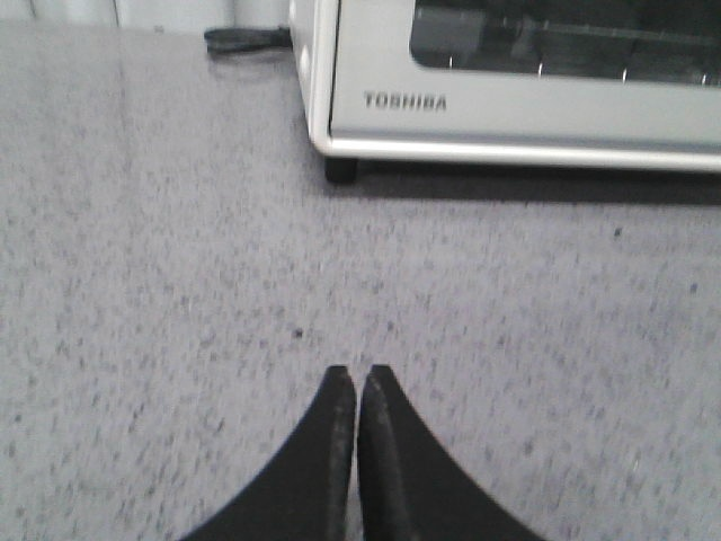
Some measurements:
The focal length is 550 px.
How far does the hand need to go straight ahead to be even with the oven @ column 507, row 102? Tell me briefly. About 7.1 inches, forward only.
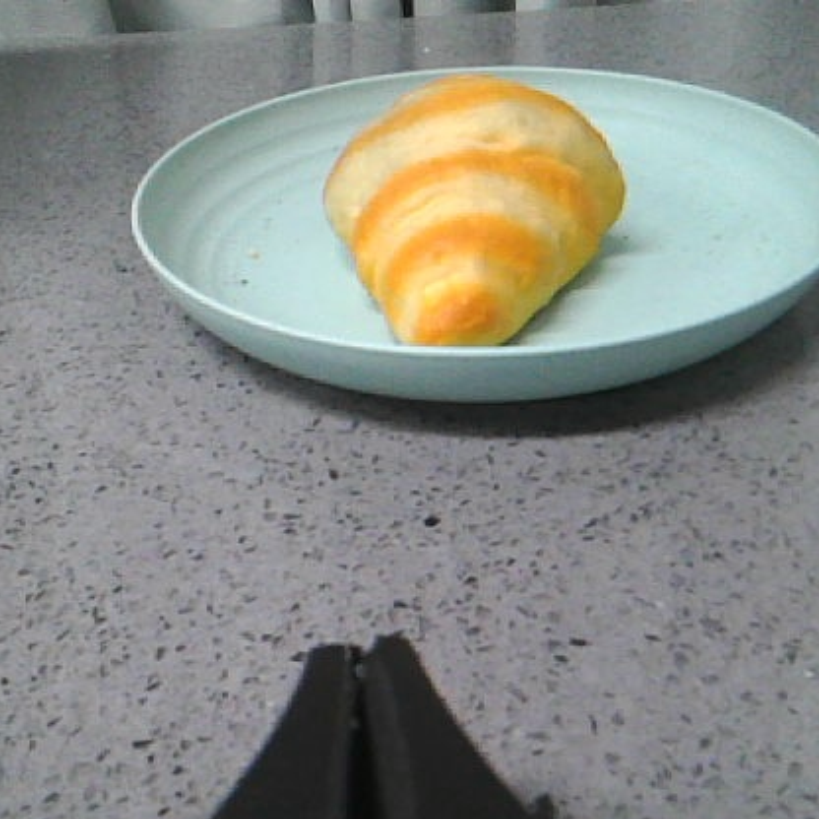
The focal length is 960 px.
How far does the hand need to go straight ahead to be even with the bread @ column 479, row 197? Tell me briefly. About 5.9 inches, forward only.
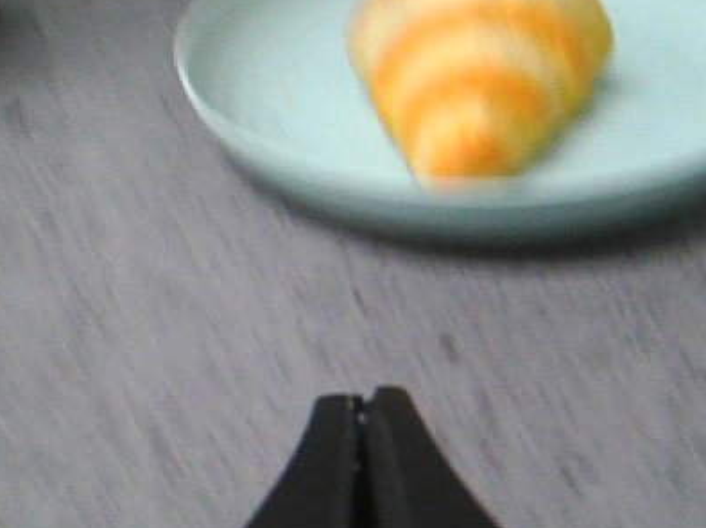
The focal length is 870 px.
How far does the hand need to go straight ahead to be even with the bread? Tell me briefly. About 6.1 inches, forward only.
